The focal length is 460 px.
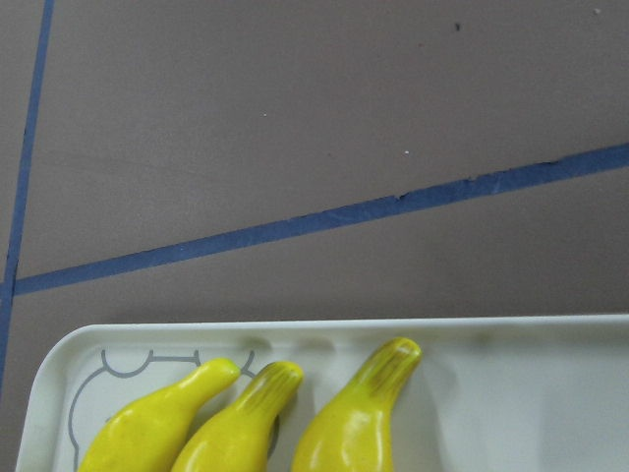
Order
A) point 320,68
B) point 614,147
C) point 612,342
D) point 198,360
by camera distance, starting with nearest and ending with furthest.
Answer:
1. point 612,342
2. point 614,147
3. point 198,360
4. point 320,68

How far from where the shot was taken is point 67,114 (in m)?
0.30

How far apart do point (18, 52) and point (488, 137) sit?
13.62 inches

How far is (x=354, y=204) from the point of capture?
216 millimetres

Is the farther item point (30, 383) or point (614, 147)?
point (30, 383)

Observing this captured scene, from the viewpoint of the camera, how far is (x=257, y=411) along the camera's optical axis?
181 millimetres

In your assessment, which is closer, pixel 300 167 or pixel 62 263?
pixel 300 167

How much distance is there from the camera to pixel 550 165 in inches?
7.55

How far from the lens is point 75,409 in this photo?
0.23 m

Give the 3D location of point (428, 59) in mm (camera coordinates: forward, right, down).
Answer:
(226, 56, -89)

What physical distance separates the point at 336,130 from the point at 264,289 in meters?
0.09

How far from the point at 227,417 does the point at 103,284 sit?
0.12 meters

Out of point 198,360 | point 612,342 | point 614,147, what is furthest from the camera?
point 198,360

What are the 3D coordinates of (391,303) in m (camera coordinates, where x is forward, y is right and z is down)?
(0.197, 0.033, 0.028)

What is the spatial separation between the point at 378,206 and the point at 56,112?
0.773 ft

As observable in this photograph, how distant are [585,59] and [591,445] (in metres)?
0.16

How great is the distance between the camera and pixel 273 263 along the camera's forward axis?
22.1 cm

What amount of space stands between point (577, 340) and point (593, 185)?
6.3 centimetres

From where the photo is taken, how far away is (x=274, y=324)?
0.20m

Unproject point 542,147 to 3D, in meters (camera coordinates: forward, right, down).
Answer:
(0.195, 0.097, -0.039)

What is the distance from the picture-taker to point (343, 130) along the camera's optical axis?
230 millimetres

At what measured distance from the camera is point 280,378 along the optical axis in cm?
18.8

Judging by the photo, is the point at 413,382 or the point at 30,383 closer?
the point at 413,382
